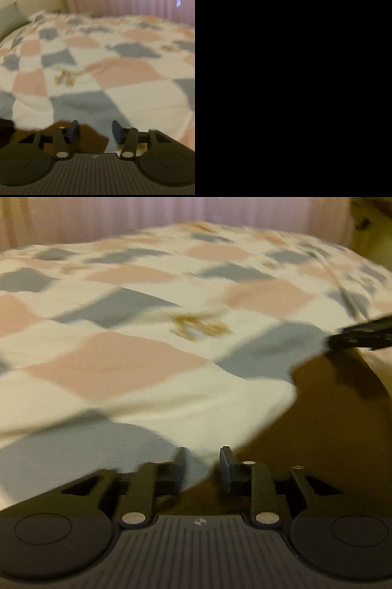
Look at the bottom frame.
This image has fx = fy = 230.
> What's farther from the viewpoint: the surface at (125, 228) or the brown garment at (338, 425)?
the surface at (125, 228)
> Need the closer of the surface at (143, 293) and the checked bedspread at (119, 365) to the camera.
the checked bedspread at (119, 365)
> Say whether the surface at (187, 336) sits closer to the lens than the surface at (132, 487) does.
no
